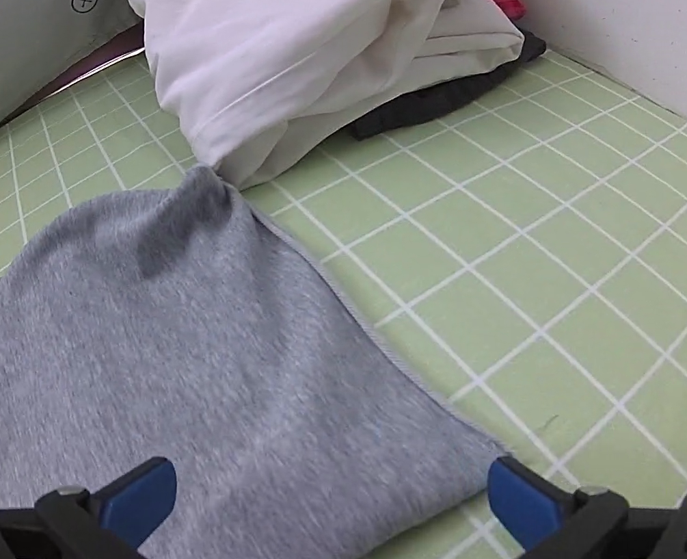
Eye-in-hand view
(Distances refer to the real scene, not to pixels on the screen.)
range point x=238, y=405 to point x=137, y=89: 13.7 in
point x=153, y=9 distance to camera: 11.4 in
point x=646, y=485 camera depth: 6.0 in
viewer distance to point x=175, y=30: 11.2 in
farther from viewpoint point x=137, y=89 vs point x=590, y=233: point x=137, y=89
farther from viewpoint point x=238, y=405 vs point x=418, y=465: point x=238, y=405
